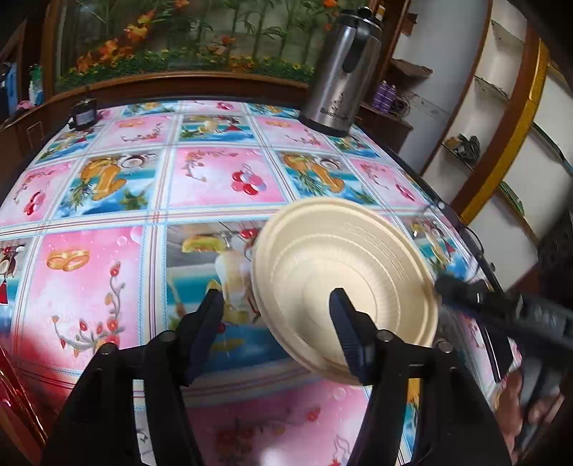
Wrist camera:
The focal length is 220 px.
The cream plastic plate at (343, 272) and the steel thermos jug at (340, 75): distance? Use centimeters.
roughly 39.4 centimeters
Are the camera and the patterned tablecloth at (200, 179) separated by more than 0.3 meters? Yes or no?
no
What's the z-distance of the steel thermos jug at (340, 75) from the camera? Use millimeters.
roughly 342 millimeters
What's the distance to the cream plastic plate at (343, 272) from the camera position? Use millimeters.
roughly 173 millimeters
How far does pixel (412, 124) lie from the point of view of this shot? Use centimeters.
roughly 126.7 centimeters
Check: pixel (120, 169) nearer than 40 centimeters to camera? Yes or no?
yes
